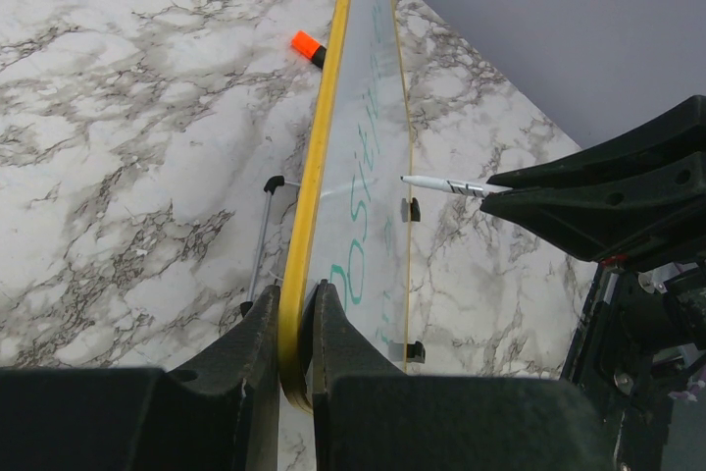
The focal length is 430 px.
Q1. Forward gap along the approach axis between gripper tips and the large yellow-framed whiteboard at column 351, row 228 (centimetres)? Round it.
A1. 5 cm.

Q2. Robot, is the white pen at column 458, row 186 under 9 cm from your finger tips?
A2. Nope.

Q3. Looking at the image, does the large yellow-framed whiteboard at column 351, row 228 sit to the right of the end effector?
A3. Yep.

